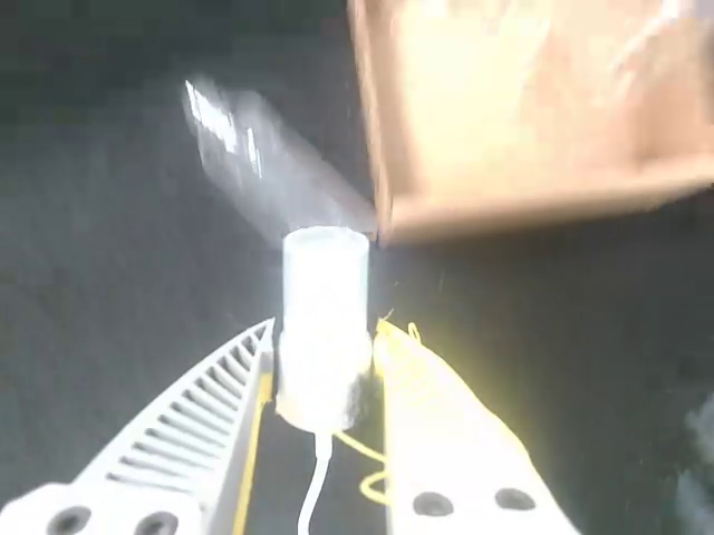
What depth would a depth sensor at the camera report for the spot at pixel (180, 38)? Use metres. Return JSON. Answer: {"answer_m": 0.283}
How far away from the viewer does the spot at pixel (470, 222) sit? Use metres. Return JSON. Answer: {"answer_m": 0.243}
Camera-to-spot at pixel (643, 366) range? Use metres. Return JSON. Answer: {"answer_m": 0.264}
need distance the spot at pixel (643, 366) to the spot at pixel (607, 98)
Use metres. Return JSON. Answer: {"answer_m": 0.143}
